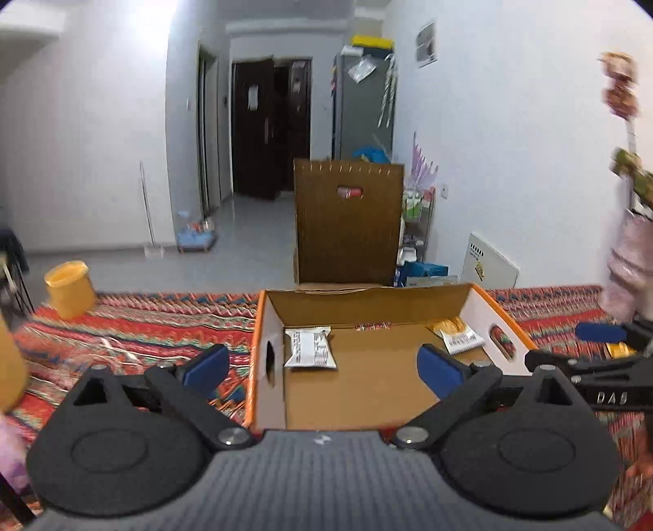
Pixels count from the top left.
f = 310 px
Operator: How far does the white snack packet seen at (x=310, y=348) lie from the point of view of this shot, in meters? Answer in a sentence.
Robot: The white snack packet seen at (x=310, y=348) sits 0.385 m from the camera.
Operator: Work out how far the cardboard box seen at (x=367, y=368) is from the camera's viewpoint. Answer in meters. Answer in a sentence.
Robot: In this image, the depth of the cardboard box seen at (x=367, y=368) is roughly 0.382 m.
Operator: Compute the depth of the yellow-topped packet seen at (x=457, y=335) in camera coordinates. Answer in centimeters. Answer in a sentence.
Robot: The yellow-topped packet seen at (x=457, y=335) has a depth from the camera of 42.0 cm.
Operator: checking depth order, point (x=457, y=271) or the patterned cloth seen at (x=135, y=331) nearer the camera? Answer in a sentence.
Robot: Point (x=457, y=271) and the patterned cloth seen at (x=135, y=331) differ in depth, and the closer of them is the patterned cloth seen at (x=135, y=331).
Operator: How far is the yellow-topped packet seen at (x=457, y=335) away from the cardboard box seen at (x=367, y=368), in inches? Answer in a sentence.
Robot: As the crow flies, the yellow-topped packet seen at (x=457, y=335) to the cardboard box seen at (x=367, y=368) is 5.9 in.
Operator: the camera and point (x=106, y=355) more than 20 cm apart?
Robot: yes
